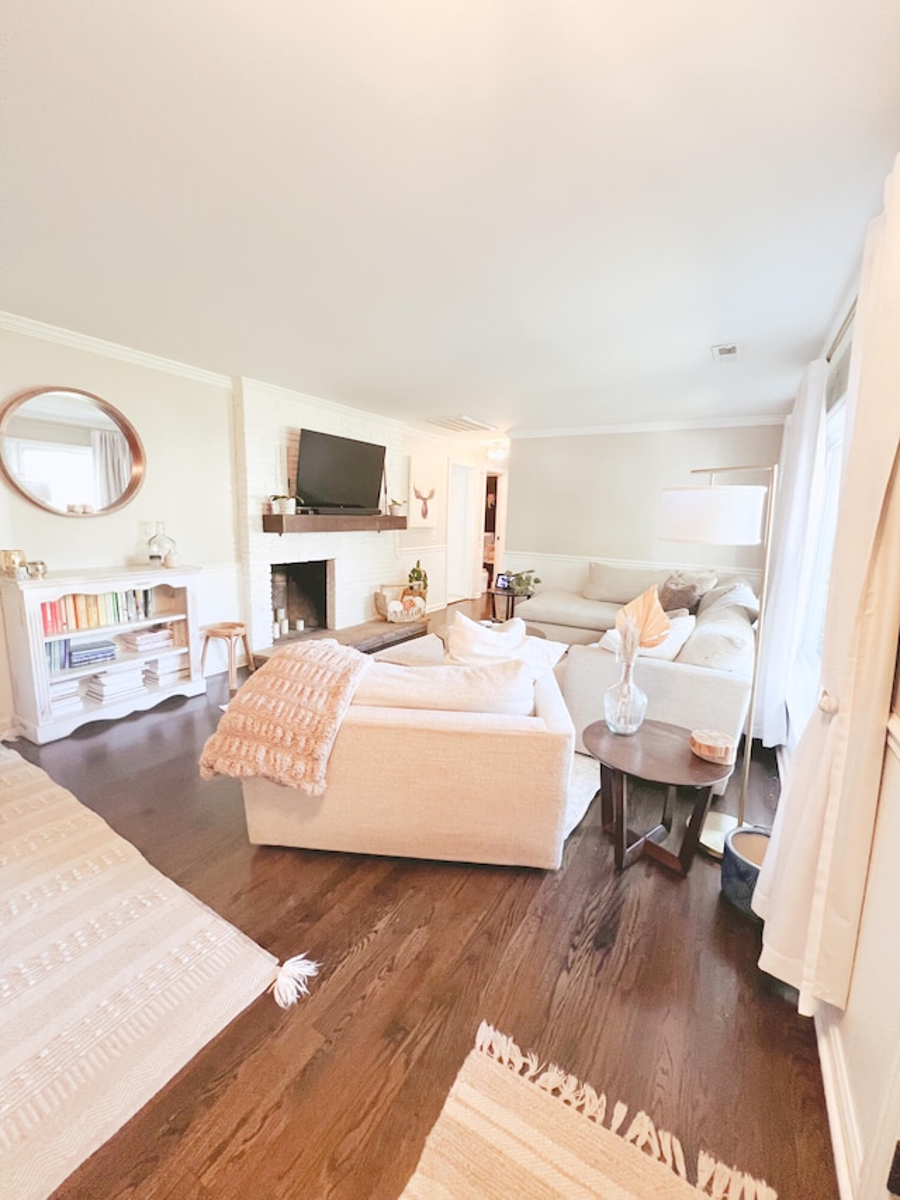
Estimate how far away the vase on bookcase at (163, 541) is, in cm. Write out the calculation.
Endpoints: (160, 521), (160, 566)
Physical span ≈ 32.6 cm
Span in pixels = 566 - 521 = 45 px
Focal length ≈ 490 px
Distance from the camera = focal length * physical span / span in pixels = 490 * 32.6 / 45 = 355.0 cm
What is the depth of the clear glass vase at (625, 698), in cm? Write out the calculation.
Endpoints: (628, 662), (623, 736)
Physical span ≈ 30.3 cm
Span in pixels = sqrt((628 - 623)^2 + (736 - 662)^2) = 74 px
Distance from the camera = focal length * physical span / span in pixels = 490 * 30.3 / 74 = 200.6 cm
